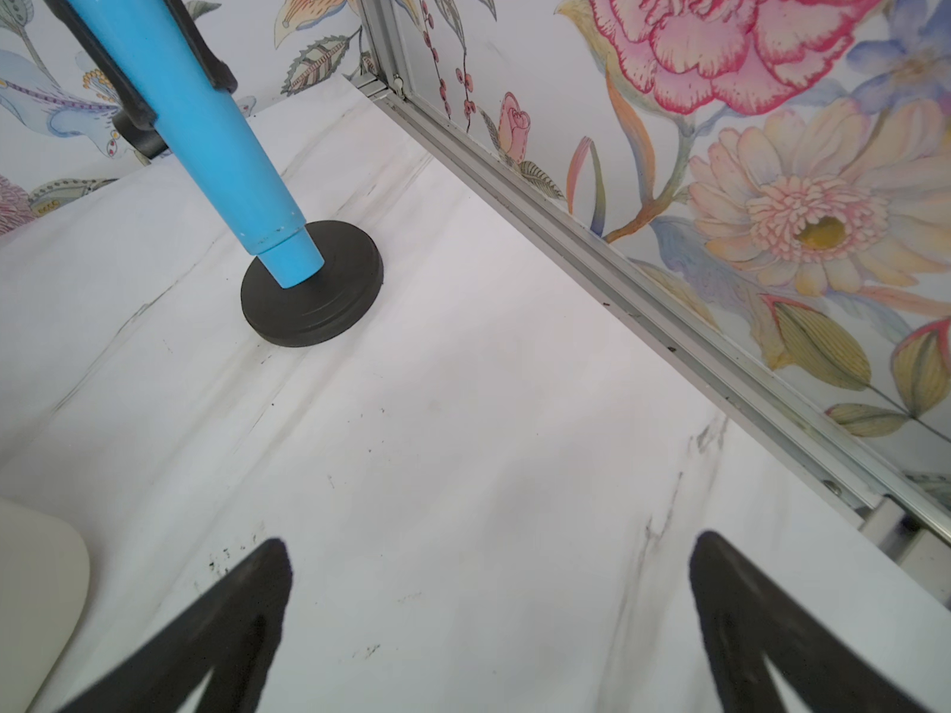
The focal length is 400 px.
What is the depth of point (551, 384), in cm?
26.0
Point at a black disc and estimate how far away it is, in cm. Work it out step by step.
Pixel: (308, 313)
Edges: (252, 327), (374, 244)
Span in pixels = √((374 - 252)² + (327 - 244)²) = 148 px
Real span ≈ 10.8 cm
Depth = focal length · real span / span in pixels = 400 · 10.8 / 148 = 29.2 cm
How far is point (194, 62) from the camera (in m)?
0.158
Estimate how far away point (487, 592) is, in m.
0.206
